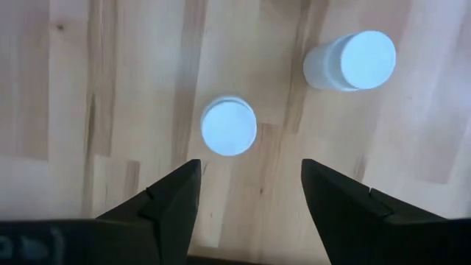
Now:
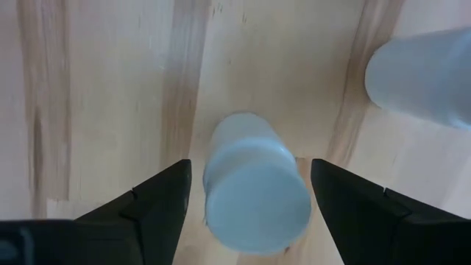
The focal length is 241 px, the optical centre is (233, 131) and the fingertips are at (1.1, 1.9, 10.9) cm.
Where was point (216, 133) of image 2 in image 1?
[209, 107]
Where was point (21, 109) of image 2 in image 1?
[83, 94]
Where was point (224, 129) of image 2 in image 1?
[213, 104]
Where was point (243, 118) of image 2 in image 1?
[227, 96]
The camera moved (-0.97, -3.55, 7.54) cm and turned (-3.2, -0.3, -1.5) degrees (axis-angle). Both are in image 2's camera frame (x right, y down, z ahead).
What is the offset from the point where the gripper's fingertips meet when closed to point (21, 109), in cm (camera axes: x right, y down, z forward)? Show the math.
Match in image 1: (83, 94)
Lens distortion: small
Without the rotation = (83, 94) rotated by (3.2, 0.3, 1.5) degrees = (84, 76)
Parallax in x = 84 − 21 = 63 px
Pixels from centre = 84 − 233 = -149 px
Depth = (focal length × move right − pixels from centre × move ahead) / parallax = (241 × (-0.97) − (-149) × 7.54) / 63 = (-233.77 − (-1123.46)) / 63 = 889.69 / 63 = 14.1 cm
Right of the camera ≈ -12.6 cm
Down from the camera ≈ -1.3 cm
From the fingertips = (right, down, depth) − fingertips = (-12.6, -1.3, 14.1) − (1.1, 1.9, 10.9) = (-13.7, -3.2, 3.2) cm
If I closed now, would that point be between the fingertips? no
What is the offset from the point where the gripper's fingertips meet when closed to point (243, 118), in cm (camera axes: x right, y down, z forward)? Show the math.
Match in image 1: (227, 96)
Lens distortion: small
Without the rotation = (227, 96) rotated by (3.2, 0.3, 1.5) degrees = (229, 82)
Parallax in y = 82 − 118 = -36 px
Pixels from centre = 82 − 131 = -49 px
Depth = (focal length × move down − pixels from centre × move ahead) / parallax = (241 × (-3.55) − (-49) × 7.54) / (-36) = (-855.55 − (-369.46)) / (-36) = -486.09 / (-36) = 13.5 cm
Right of the camera = (x − centre x) × depth / focal length = (243 − 233) × 13.5 / 241 = 0.6 cm
Down from the camera = (y − centre y) × depth / focal length = (118 − 131) × 13.5 / 241 = -0.7 cm
From the fingertips = (right, down, depth) − fingertips = (0.6, -0.7, 13.5) − (1.1, 1.9, 10.9) = (-0.5, -2.6, 2.6) cm
If I closed now, would that point be between the fingertips? no
